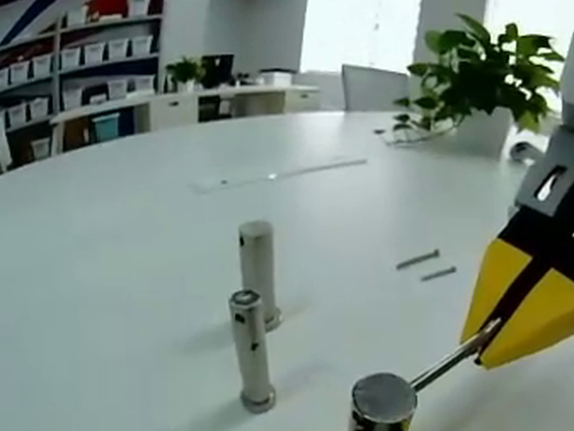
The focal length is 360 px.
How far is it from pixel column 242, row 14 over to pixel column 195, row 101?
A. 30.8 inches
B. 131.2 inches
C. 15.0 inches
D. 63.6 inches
B
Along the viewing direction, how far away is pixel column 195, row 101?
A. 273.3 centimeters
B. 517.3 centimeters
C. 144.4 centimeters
A
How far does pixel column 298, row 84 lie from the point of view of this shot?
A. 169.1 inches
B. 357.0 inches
A
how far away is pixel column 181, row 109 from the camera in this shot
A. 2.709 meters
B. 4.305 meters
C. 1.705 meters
A
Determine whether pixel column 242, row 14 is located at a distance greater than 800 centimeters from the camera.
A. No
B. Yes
A
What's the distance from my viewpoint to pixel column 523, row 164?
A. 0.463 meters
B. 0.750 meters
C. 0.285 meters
B
